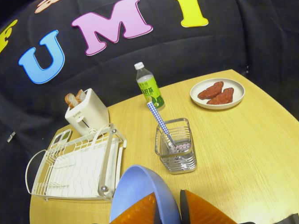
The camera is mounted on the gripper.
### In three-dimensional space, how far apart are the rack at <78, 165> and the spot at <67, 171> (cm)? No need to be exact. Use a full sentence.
As the crow flies, the rack at <78, 165> to the spot at <67, 171> is 7 centimeters.

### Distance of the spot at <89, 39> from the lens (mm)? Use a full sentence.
The spot at <89, 39> appears at a camera distance of 589 millimeters.

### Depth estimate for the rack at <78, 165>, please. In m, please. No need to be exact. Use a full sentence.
The rack at <78, 165> lies at roughly 0.47 meters from the camera.

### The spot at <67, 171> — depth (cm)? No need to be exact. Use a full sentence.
The depth of the spot at <67, 171> is 46 centimeters.

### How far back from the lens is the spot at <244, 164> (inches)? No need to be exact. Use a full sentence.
The range from the camera to the spot at <244, 164> is 10 inches.

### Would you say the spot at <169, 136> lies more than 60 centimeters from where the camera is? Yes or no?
No

